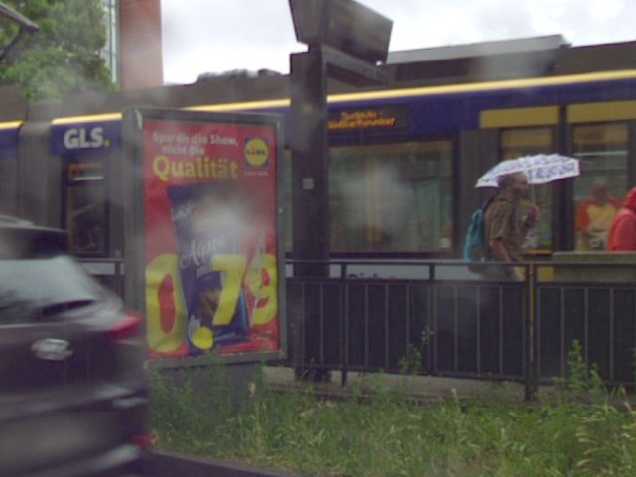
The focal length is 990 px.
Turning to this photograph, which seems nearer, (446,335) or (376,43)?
(446,335)

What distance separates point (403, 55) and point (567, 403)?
468 centimetres

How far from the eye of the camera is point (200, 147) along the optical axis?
7.29 meters

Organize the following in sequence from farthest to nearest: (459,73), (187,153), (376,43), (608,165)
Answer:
(459,73) → (608,165) → (376,43) → (187,153)

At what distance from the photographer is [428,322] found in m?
7.77

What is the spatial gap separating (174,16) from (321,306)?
2.46 m

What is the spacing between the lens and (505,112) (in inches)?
401

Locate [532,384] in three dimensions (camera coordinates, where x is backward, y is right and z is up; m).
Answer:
(-7.55, 1.52, -1.03)

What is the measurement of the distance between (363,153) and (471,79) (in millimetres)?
1294

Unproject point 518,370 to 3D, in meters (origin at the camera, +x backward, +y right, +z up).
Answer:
(-7.55, 1.42, -0.94)

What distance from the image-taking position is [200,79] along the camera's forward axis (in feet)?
39.3

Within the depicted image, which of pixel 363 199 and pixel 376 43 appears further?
pixel 363 199

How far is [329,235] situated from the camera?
812cm

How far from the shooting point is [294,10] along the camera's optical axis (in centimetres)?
832

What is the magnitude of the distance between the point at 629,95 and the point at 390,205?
2.48 metres

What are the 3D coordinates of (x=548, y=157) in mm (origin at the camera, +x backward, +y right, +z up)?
(-8179, 1767, 626)

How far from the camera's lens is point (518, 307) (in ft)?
24.7

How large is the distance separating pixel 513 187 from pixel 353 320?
1693 millimetres

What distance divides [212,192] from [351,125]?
3614 millimetres

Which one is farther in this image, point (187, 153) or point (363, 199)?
point (363, 199)

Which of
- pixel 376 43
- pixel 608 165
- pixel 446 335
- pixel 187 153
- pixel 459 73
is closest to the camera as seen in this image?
pixel 187 153

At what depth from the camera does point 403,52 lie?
10.9 m

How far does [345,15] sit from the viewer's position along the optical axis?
850 cm
